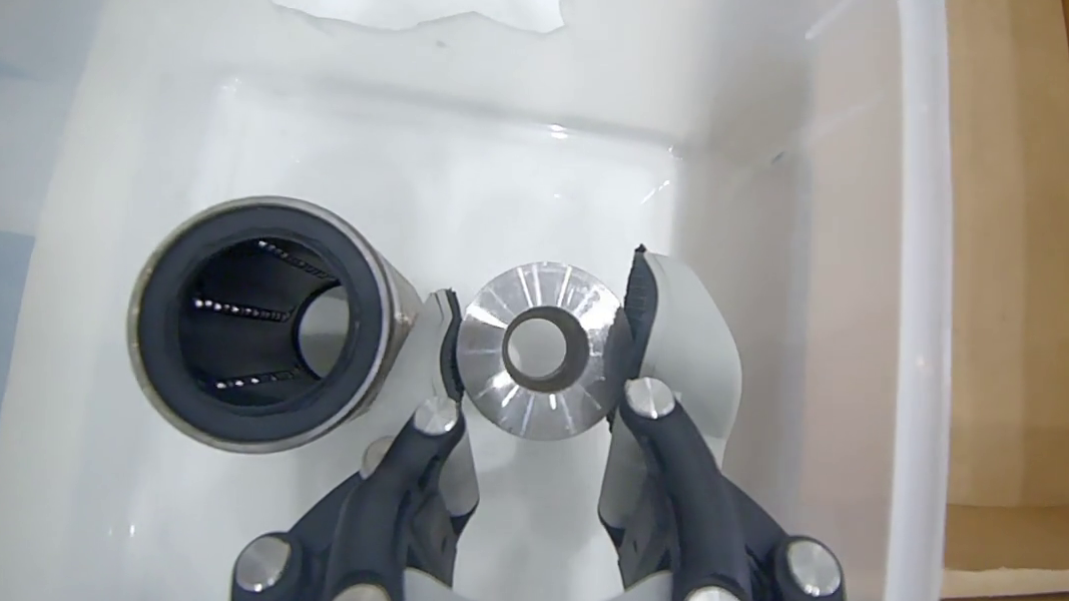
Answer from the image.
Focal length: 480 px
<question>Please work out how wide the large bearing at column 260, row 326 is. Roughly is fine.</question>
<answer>51 mm</answer>
